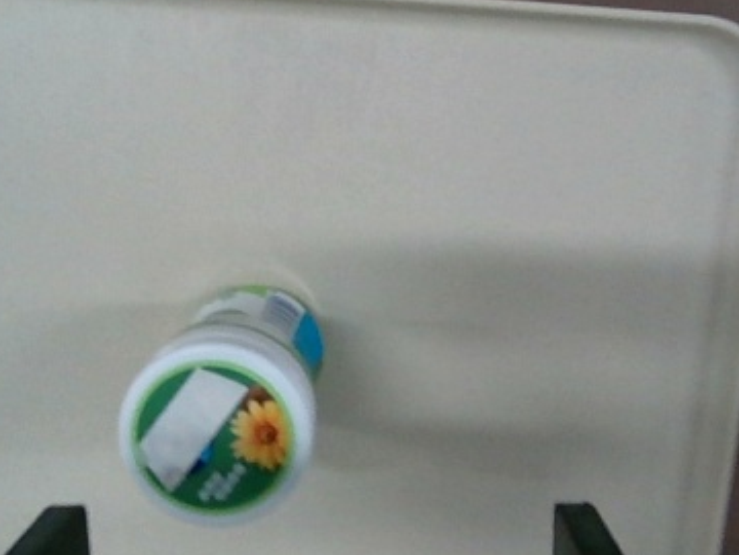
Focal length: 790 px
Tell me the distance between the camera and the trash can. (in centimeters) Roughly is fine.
This photo doesn't show any trash can.
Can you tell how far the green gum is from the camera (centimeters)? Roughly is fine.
20cm
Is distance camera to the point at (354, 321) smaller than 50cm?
Yes
